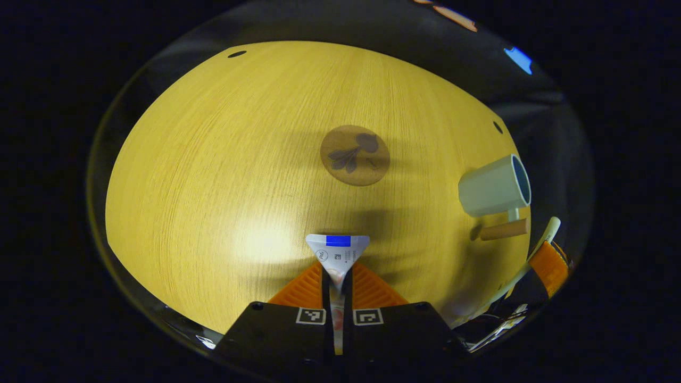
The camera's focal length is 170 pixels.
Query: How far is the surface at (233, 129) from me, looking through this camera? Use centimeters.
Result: 17.1cm
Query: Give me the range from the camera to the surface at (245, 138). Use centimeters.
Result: 17.2cm
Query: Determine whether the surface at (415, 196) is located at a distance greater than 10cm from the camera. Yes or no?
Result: yes
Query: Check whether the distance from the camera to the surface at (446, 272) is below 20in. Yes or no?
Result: yes
